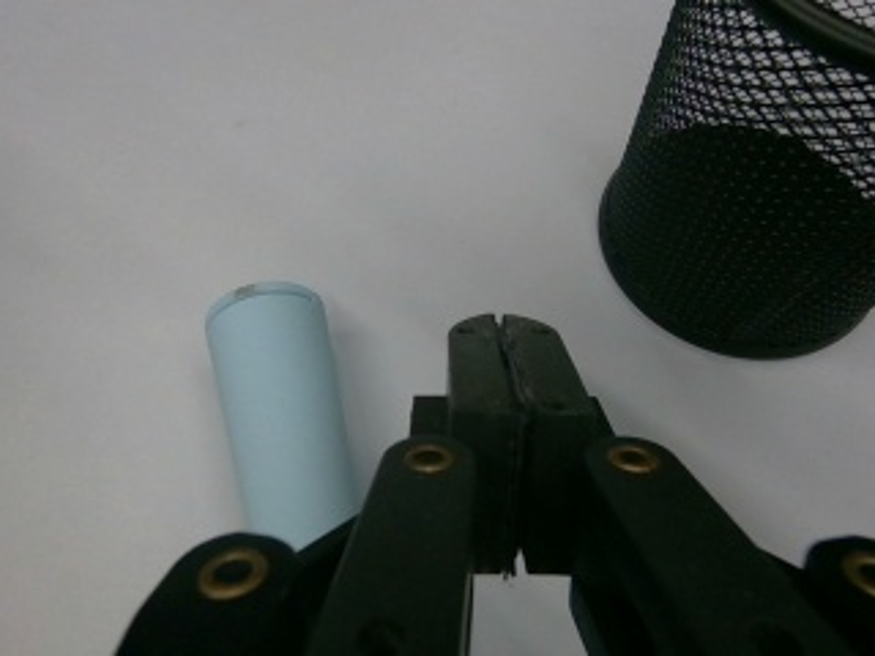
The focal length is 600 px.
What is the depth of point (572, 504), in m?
0.074
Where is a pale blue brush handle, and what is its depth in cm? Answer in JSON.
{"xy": [272, 362], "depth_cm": 14.0}
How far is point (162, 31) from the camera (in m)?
0.234
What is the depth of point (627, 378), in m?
0.164
